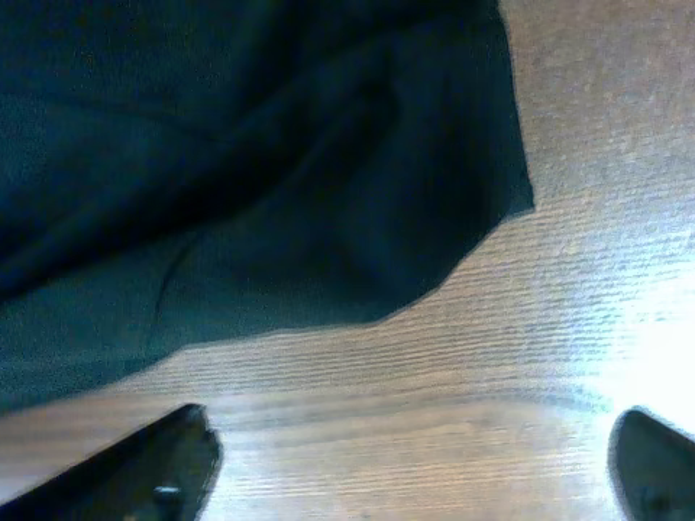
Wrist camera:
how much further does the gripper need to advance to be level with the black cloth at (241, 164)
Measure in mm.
88 millimeters
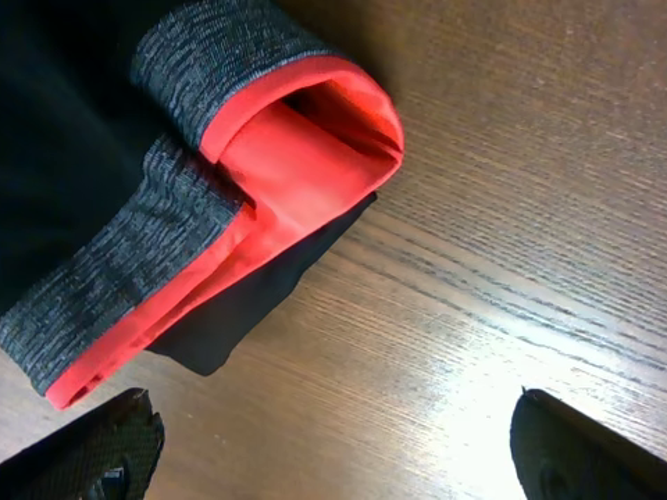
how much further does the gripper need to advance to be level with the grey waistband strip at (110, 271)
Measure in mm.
61 millimeters
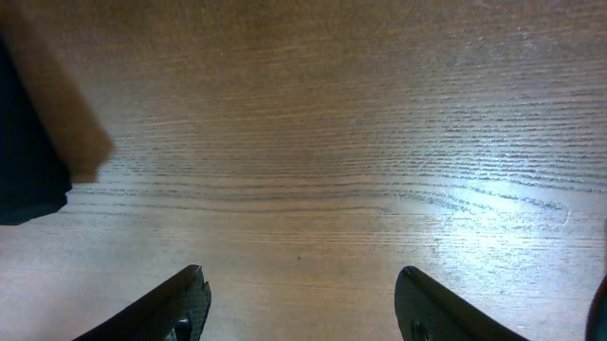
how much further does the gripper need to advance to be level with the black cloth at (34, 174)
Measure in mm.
116 millimeters
